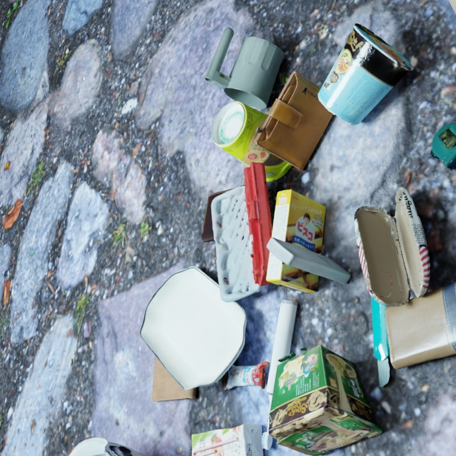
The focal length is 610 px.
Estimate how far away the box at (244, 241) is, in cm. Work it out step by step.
Endpoints: (245, 167), (259, 291)
True size ≈ 20.4 cm
Size in pixels = √((259 - 245)² + (291 - 167)²) = 125 px
Distance = focal length · true size / size in pixels = 610 · 20.4 / 125 = 99.6 cm
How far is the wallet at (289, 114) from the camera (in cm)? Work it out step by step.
Endpoints: (316, 85), (276, 156)
True size ≈ 13.1 cm
Size in pixels = √((316 - 276)² + (156 - 85)²) = 81 px
Distance = focal length · true size / size in pixels = 610 · 13.1 / 81 = 98.7 cm
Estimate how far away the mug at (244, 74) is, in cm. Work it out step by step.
Endpoints: (213, 57), (274, 83)
True size ≈ 12.0 cm
Size in pixels = √((274 - 213)² + (83 - 57)²) = 66 px
Distance = focal length · true size / size in pixels = 610 · 12.0 / 66 = 110.9 cm
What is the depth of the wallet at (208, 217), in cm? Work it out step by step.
Endpoints: (219, 191), (202, 241)
True size ≈ 9.6 cm
Size in pixels = √((219 - 202)² + (241 - 191)²) = 53 px
Distance = focal length · true size / size in pixels = 610 · 9.6 / 53 = 110.5 cm
